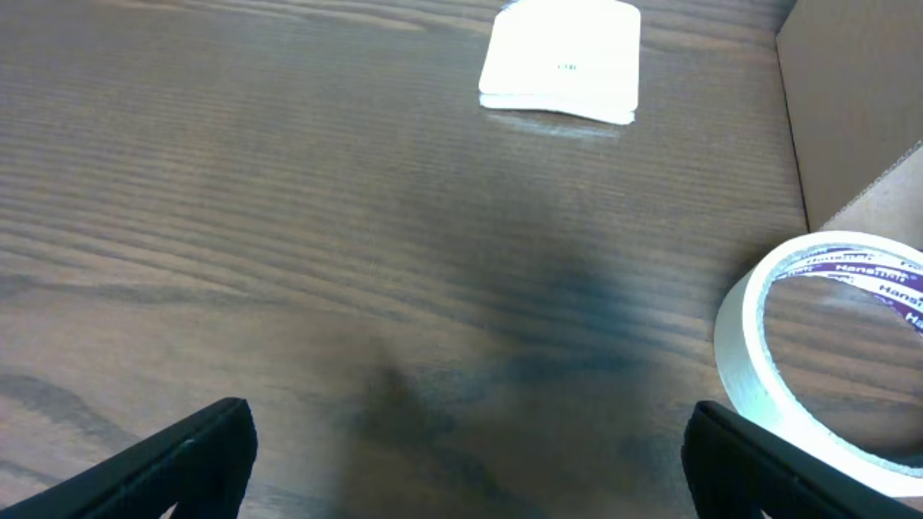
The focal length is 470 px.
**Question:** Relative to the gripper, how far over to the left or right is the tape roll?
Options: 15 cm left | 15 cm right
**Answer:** 15 cm right

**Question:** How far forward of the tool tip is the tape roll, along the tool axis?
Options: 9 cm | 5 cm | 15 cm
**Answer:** 9 cm

